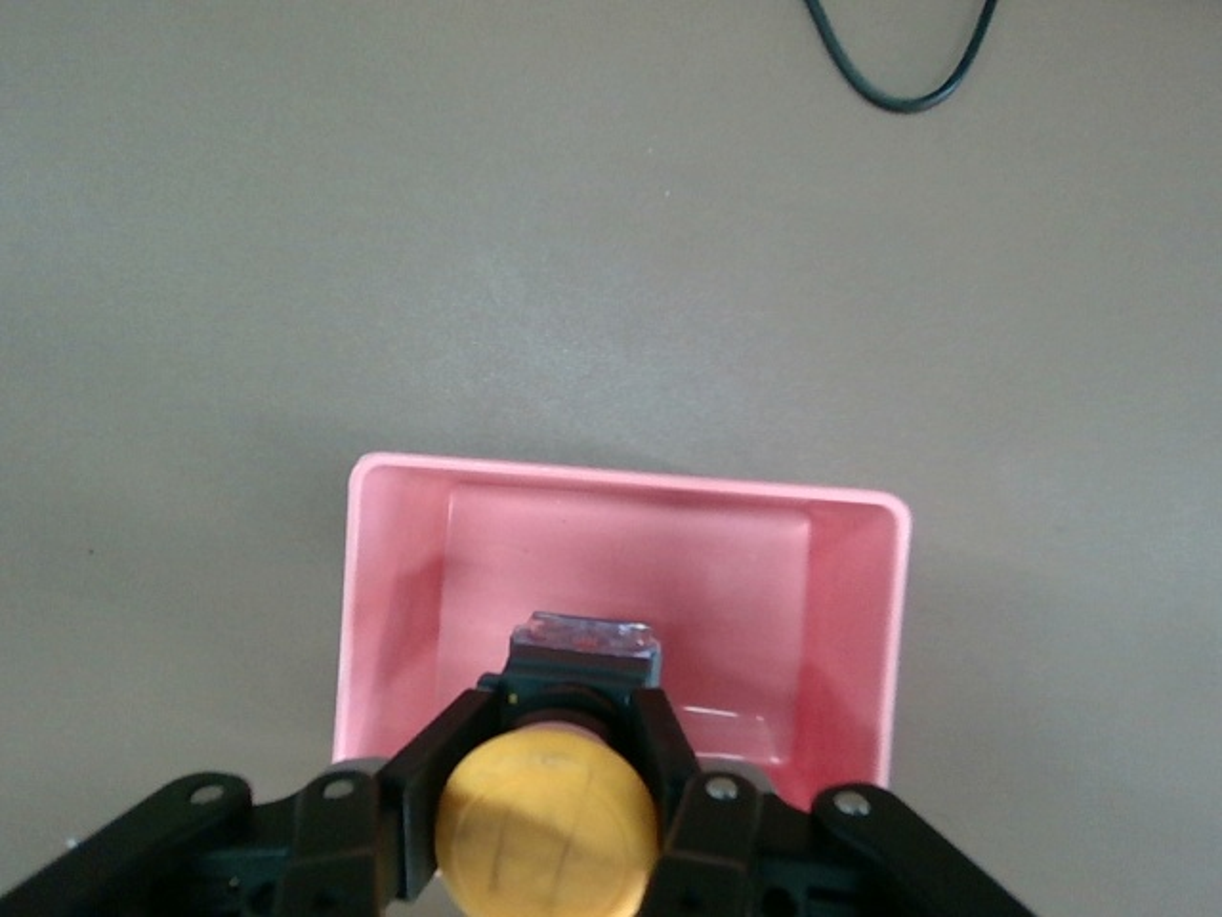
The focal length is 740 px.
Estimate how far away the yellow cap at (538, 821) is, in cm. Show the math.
Actual span ≈ 3.6 cm
Opposite edges: (438, 821), (655, 821)
Span in pixels = 655 − 438 = 217 px
Distance = focal length × actual span ÷ span in pixels = 740 × 3.6 ÷ 217 = 12.3 cm
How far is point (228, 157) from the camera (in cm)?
26.0
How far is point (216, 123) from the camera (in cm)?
26.0
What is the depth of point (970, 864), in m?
0.097
